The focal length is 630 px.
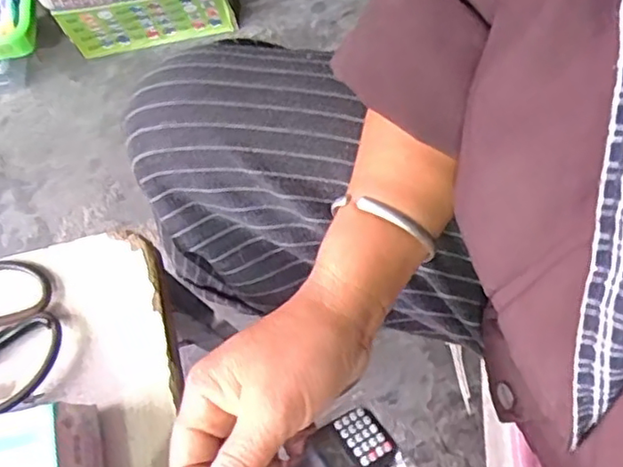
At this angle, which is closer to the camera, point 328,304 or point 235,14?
point 328,304

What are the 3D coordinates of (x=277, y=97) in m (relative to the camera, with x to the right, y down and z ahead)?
(-0.021, -0.085, 0.393)

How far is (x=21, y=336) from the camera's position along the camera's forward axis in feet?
1.33

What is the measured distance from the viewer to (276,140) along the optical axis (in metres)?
0.39

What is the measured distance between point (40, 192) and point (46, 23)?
280 mm

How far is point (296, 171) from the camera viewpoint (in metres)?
0.39

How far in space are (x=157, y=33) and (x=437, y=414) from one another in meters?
0.68

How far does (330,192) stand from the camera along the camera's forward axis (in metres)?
0.39

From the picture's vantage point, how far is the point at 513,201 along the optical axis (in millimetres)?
231

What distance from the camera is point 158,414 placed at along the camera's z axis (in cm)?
38.7

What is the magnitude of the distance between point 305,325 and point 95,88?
81.4 centimetres

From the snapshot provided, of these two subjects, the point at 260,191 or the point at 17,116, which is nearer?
the point at 260,191

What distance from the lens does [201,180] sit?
0.40 m

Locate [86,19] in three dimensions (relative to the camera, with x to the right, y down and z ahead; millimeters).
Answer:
(-315, -303, 906)

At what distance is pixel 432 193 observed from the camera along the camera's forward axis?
1.079 feet

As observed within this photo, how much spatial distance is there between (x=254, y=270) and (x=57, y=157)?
621mm

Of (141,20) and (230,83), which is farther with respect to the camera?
(141,20)

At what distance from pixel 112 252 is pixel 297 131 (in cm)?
14.6

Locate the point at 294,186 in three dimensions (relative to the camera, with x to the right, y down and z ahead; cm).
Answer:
(-1.0, -2.9, 39.4)

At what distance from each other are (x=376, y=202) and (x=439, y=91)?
0.07 meters

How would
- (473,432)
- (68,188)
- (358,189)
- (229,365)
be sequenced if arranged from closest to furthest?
1. (229,365)
2. (358,189)
3. (473,432)
4. (68,188)

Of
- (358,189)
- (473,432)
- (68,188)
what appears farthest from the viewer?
(68,188)

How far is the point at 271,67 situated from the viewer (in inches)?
15.91
